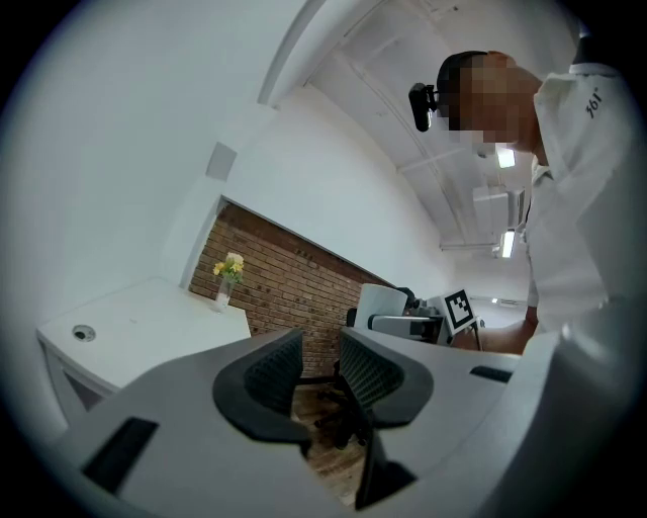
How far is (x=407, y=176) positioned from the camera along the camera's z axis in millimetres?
1929

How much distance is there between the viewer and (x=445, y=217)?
2372mm

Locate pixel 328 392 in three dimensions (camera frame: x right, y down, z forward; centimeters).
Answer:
(6.3, 121.2, 113.5)

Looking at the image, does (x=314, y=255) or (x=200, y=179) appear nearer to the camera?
(x=200, y=179)

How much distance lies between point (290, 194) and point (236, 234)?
49.0 cm

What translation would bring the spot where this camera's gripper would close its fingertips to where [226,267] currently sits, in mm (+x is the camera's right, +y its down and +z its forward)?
(-456, -17, 547)

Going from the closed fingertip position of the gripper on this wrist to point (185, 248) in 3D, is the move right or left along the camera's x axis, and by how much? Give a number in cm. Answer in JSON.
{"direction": "left", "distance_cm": 76.7}

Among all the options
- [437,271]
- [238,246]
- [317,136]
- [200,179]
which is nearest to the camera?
[200,179]

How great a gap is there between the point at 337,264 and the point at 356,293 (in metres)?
0.433

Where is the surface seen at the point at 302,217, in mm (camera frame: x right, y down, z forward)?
(-141, -328, 1129)

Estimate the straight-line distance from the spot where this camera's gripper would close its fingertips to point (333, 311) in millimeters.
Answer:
1433

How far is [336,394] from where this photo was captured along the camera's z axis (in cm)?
109.2

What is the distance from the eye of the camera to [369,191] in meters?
1.531

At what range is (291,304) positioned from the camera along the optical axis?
123.4 cm

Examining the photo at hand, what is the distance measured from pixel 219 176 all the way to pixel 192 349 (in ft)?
2.963

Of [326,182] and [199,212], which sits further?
[326,182]

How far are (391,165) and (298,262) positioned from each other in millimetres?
1850

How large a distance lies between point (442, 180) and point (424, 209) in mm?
640

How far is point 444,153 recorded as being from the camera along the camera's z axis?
1.239m

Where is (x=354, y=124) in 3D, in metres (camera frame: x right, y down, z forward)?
(0.389, -1.590, 1.422)

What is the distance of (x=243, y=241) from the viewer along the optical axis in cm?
102.7

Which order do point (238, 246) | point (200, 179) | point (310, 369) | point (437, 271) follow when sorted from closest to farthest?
point (200, 179)
point (238, 246)
point (310, 369)
point (437, 271)

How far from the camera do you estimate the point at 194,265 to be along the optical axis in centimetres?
84.2

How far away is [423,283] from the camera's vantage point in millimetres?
2335

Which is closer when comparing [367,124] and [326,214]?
[326,214]

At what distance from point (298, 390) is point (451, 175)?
3.299 meters

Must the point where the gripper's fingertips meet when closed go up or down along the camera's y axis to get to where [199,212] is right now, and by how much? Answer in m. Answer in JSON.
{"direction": "up", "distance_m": 0.323}
